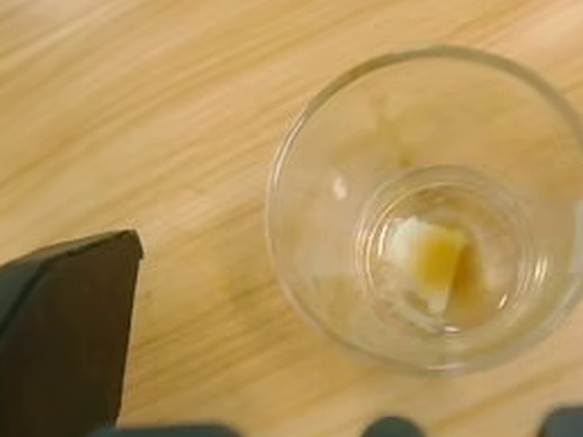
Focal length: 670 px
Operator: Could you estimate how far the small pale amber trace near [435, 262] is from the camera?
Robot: About 21.5 cm.
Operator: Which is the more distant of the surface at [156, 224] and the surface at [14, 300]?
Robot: The surface at [156, 224], it's more distant.
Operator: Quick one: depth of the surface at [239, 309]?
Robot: Around 23.1 cm.
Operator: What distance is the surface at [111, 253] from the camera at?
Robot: 11.6 cm.
